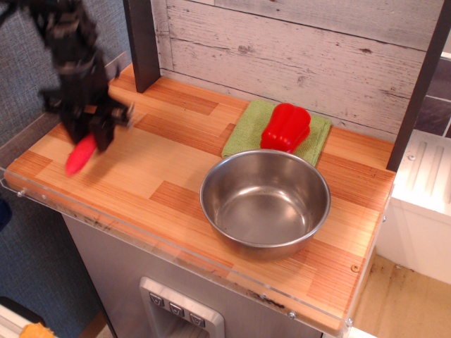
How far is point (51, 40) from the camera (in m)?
0.396
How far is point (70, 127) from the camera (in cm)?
47.6
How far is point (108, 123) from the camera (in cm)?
46.7
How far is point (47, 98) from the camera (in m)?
0.471
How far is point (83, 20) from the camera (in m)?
0.384
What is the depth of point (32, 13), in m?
0.377
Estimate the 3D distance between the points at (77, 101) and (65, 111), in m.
0.026
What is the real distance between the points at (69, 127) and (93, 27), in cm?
11.9
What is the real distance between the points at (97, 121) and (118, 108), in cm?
3.0
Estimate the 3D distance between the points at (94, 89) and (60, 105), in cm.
4.7
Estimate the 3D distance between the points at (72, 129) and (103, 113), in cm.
4.8
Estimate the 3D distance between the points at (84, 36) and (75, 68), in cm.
3.2
